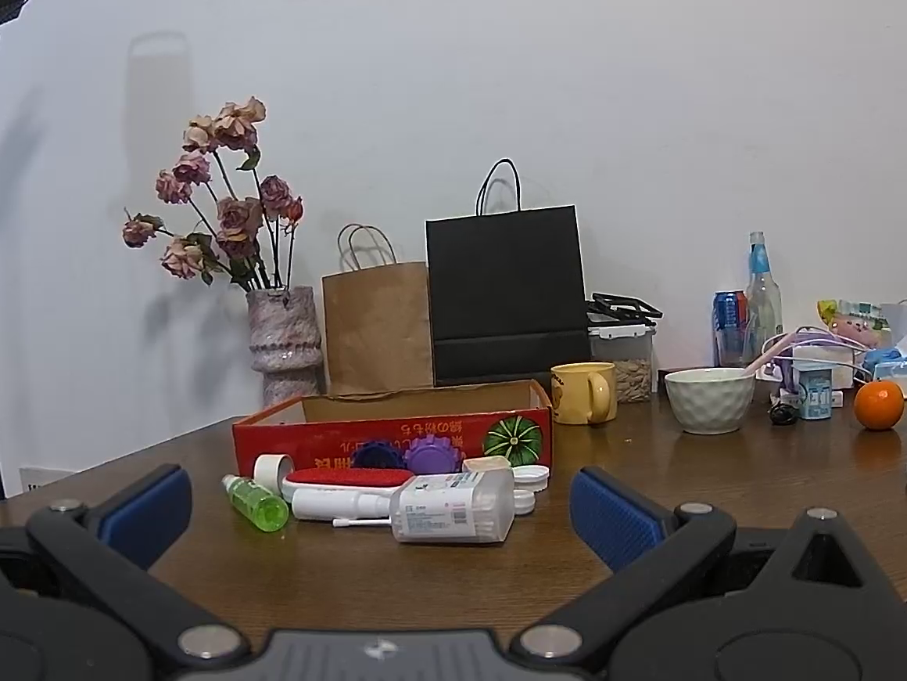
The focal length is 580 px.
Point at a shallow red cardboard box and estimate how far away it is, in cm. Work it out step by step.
Location: (318, 430)
Opposite edges: (233, 434), (550, 422)
Span in pixels = √((550 − 233)² + (434 − 422)²) = 317 px
Real span ≈ 32.2 cm
Depth = focal length × real span ÷ span in pixels = 580 × 32.2 ÷ 317 = 58.9 cm
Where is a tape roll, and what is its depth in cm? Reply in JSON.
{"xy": [270, 466], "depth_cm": 54.5}
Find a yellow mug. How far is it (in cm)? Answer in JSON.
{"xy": [583, 388], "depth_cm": 75.8}
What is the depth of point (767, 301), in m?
0.847
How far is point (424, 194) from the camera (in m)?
1.054
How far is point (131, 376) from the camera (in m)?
1.250
